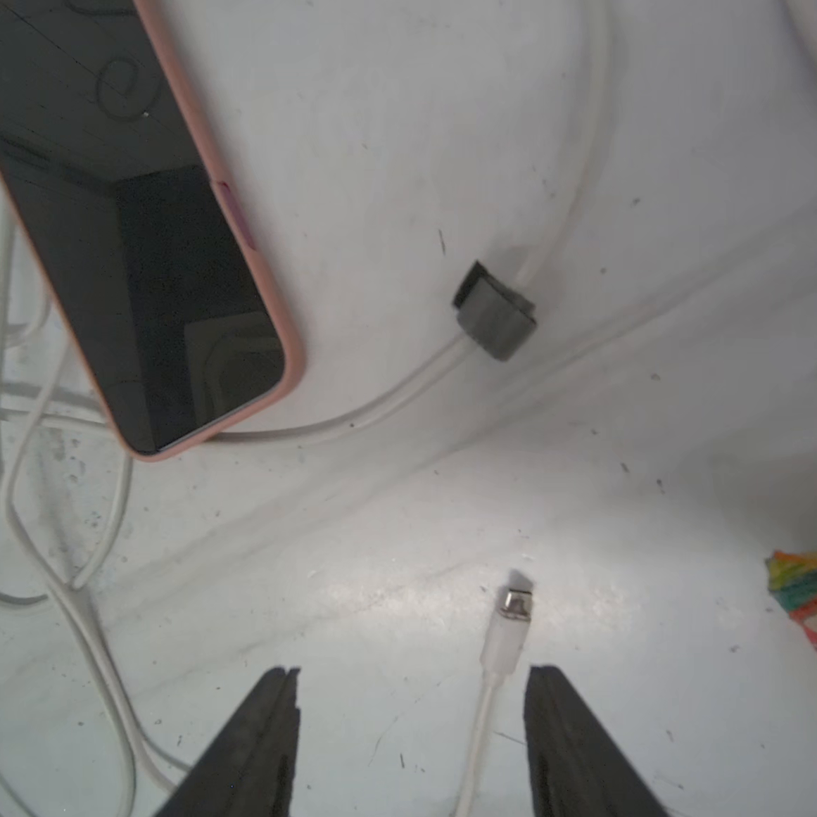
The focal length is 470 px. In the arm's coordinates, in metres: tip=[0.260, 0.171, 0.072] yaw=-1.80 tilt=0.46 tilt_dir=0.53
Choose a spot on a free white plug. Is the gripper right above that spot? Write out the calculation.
Free white plug: pixel (509, 629)
Going straight down, the gripper lands at: (475, 571)
Error right in the picture ≈ 0.012 m
Error up in the picture ≈ -0.016 m
Picture right, in the arm's axes = (cos(yaw), sin(yaw)) = (cos(-1.80), sin(-1.80)) = (-0.227, -0.974)
Picture up, in the arm's axes = (-sin(yaw), cos(yaw)) = (0.974, -0.227)
Move = error right * picture right + error up * picture up = 0.012 * (-0.227, -0.974) + (-0.016) * (0.974, -0.227) = (-0.018, -0.008) m
Target = tip + move = (0.260, 0.171) + (-0.018, -0.008) = (0.242, 0.163) m
Length of the move = sqrt((-0.018)^2 + (-0.008)^2) = 0.01970 m
Lined up (within 0.02 m)? 0.01970 < 0.02, so yes
